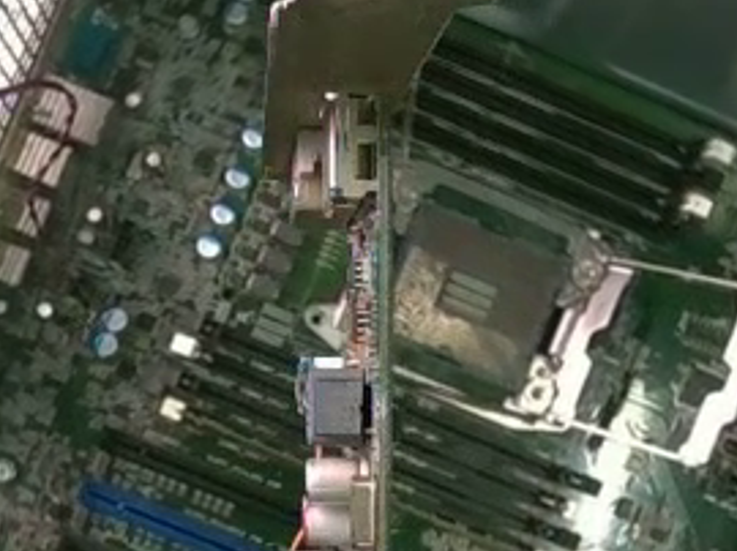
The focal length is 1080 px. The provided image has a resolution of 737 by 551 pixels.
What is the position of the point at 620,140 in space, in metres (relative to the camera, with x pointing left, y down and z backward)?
(-0.089, -0.047, -0.402)

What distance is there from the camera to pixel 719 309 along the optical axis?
1.317 feet

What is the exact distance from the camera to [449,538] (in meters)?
0.381

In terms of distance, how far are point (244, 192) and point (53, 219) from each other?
68 mm

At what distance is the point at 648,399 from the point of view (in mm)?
394

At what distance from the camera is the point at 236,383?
1.236 feet

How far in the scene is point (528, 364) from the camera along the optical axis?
38.9 centimetres

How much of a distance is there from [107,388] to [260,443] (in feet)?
0.189

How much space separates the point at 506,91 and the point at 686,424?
0.136m

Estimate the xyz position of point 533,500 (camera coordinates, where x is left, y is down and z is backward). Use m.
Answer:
(-0.059, 0.081, -0.384)

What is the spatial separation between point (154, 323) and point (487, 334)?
11.8 centimetres

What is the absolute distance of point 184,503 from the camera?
37.1 cm

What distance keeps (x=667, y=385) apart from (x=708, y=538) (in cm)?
5.8

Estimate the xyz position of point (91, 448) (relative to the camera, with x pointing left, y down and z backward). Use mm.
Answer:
(98, 61, -371)

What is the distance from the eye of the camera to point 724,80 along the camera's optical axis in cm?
37.8

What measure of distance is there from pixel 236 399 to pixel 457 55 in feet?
0.476

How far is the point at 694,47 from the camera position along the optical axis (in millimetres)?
365

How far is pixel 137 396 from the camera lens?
37.4 cm
